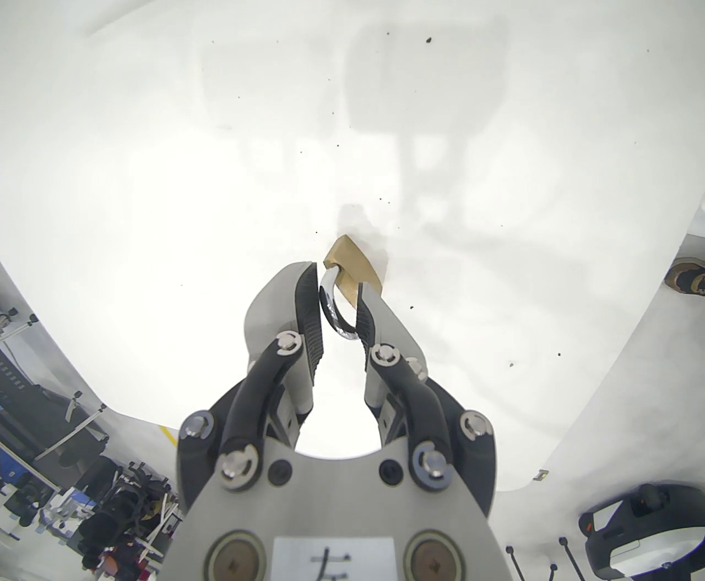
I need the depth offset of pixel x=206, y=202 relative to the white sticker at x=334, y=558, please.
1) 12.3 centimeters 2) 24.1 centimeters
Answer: 1) 12.3 centimeters
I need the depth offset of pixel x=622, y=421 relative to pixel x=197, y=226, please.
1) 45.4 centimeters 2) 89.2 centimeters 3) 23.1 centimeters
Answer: 2) 89.2 centimeters
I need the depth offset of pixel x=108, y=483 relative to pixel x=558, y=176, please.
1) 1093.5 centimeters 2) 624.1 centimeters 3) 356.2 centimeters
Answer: 3) 356.2 centimeters
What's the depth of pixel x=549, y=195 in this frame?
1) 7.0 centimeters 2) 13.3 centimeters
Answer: 2) 13.3 centimeters
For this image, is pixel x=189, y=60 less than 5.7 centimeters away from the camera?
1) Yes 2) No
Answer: 2) No
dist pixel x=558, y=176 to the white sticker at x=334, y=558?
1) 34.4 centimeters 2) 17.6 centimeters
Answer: 2) 17.6 centimeters
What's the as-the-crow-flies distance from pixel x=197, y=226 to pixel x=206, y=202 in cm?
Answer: 2.1 centimeters
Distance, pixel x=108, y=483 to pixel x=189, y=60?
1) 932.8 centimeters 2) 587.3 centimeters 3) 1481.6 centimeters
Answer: 2) 587.3 centimeters
